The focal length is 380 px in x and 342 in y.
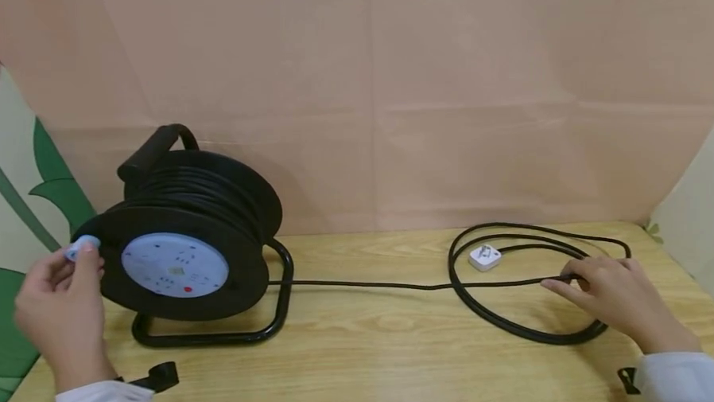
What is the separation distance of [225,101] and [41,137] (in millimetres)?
284

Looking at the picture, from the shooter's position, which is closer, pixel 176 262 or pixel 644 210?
pixel 176 262

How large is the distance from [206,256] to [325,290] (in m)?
0.227

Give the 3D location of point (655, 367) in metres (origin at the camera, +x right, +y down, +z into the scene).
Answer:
(0.300, 0.185, 0.384)

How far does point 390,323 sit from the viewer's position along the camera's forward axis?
57.0cm

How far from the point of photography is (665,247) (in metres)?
0.676

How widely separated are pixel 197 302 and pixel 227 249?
0.111 meters

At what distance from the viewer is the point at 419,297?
60.4 cm

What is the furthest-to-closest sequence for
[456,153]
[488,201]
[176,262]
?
[488,201]
[456,153]
[176,262]

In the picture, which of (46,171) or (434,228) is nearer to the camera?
(46,171)

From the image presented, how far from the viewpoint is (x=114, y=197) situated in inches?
25.65

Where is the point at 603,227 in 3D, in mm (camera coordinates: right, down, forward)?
(472, 55, 723)

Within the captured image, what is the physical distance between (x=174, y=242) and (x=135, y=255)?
52 millimetres

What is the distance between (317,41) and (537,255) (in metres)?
0.548

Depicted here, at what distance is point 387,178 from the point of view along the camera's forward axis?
0.657 m

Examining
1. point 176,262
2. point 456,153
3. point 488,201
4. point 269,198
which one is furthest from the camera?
point 488,201

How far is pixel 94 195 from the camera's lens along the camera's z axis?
2.134 ft

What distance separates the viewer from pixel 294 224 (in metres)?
0.724

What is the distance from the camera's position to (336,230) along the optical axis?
741 mm

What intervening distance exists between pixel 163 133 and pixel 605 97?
61.5 centimetres

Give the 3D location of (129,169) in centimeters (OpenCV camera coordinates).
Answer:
(-23.2, -3.6, 38.4)

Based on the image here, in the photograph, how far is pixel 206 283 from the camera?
0.491 m
